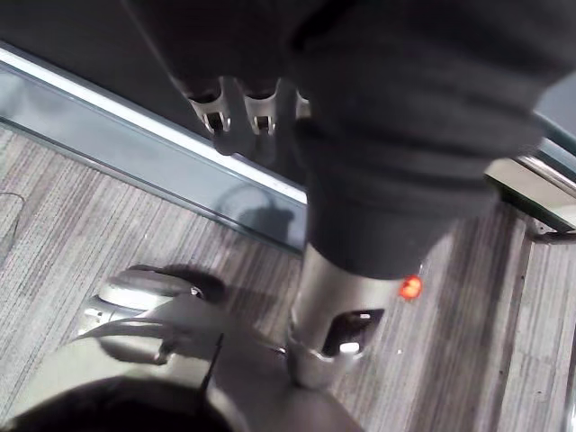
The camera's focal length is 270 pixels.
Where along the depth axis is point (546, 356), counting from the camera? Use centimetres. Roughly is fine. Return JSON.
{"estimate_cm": 72}

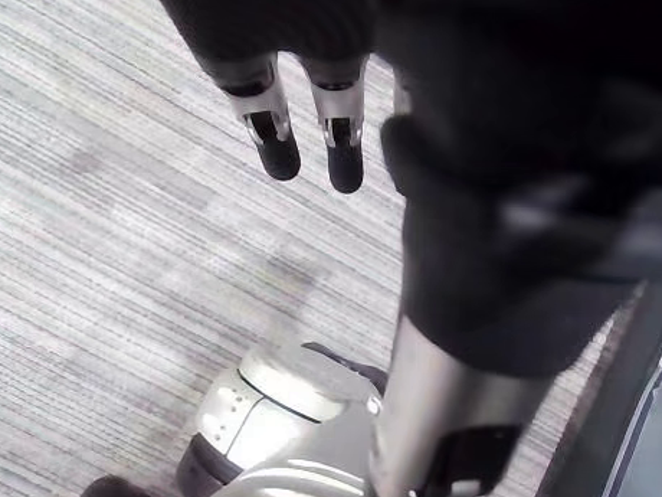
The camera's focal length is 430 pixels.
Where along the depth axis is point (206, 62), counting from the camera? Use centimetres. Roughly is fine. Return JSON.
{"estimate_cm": 12}

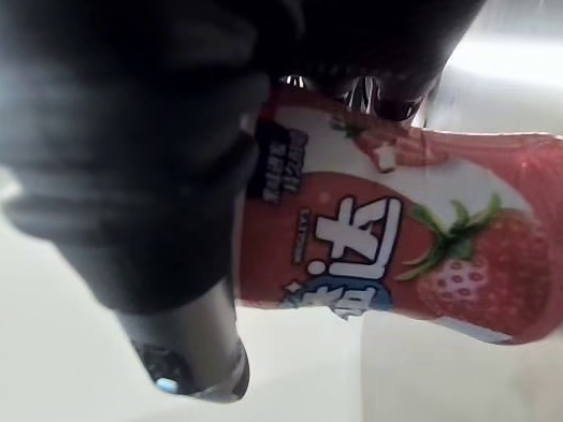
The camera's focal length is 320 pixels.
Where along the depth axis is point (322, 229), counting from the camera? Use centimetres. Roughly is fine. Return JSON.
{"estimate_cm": 9}

